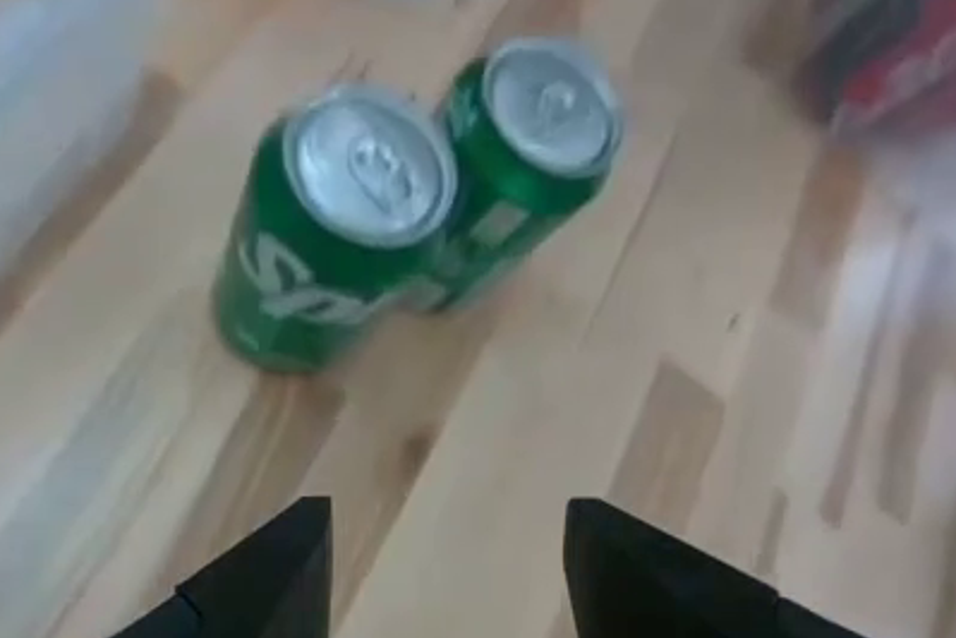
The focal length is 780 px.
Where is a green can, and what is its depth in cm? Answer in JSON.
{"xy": [530, 116], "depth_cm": 25.8}
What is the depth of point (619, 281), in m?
0.41
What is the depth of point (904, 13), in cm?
43.3
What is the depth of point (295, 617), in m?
0.08
